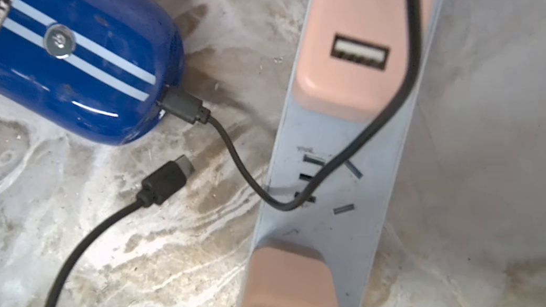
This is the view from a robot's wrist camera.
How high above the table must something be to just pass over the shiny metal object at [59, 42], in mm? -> 34
